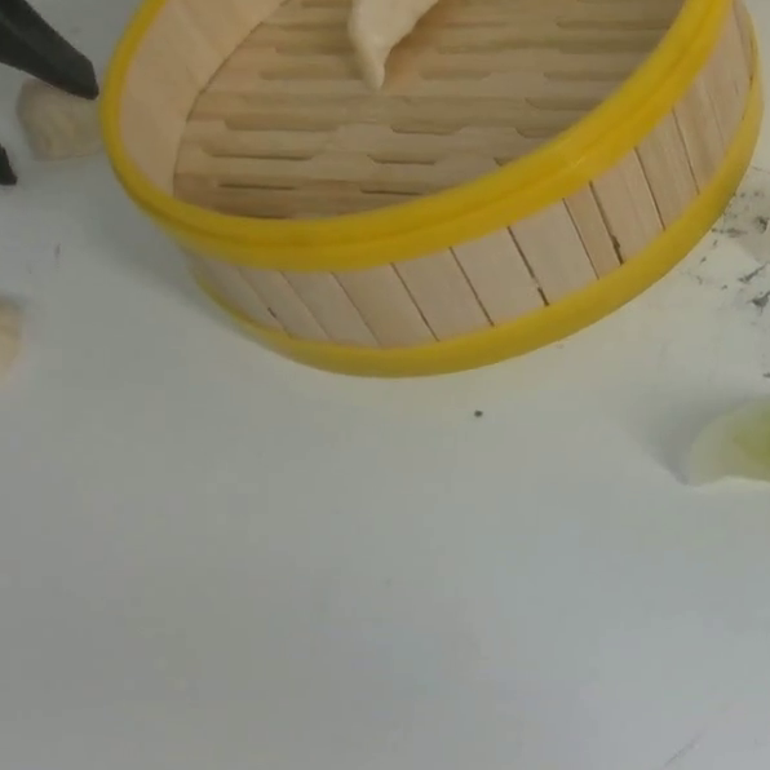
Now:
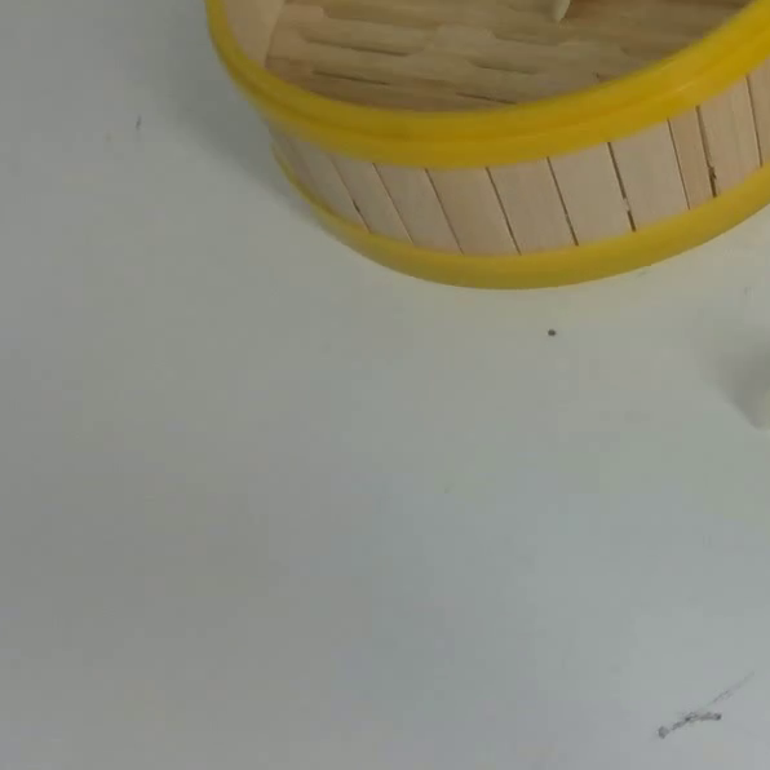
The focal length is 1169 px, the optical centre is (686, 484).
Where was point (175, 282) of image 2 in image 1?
[103, 405]
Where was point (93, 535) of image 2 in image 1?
[42, 668]
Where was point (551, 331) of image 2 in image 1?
[477, 412]
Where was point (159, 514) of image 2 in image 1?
[106, 640]
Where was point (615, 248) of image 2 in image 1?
[530, 324]
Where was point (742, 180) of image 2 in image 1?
[646, 245]
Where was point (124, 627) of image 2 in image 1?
[80, 758]
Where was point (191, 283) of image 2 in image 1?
[120, 405]
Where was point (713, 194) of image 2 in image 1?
[620, 261]
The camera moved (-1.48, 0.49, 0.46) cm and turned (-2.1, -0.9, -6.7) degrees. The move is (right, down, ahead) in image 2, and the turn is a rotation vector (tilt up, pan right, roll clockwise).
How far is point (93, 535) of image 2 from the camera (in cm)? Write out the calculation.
Same point in image 1: (42, 668)
Lens distortion: small
Corrected for the turn = (42, 668) rotated by (2.1, 0.9, 6.7) degrees = (54, 549)
Shift in x = 54 - 93 = -39 px
Pixels from centre = 54 - 686 = -632 px
Depth = (focal length * move right - pixels from centre * move ahead) / shift = (1169 * (-1.48) - (-632) * 0.46) / (-39) = (-1730.12 - (-290.72)) / (-39) = -1439.4 / (-39) = 36.9 cm
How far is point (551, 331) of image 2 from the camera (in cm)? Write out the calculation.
Same point in image 1: (477, 412)
Lens distortion: small
Corrected for the turn = (477, 412) rotated by (2.1, 0.9, 6.7) degrees = (508, 346)
Shift in x = 508 - 551 = -43 px
Pixels from centre = 508 - 686 = -178 px
Depth = (focal length * move right - pixels from centre * move ahead) / shift = (1169 * (-1.48) - (-178) * 0.46) / (-43) = (-1730.12 - (-81.88)) / (-43) = -1648.24 / (-43) = 38.3 cm
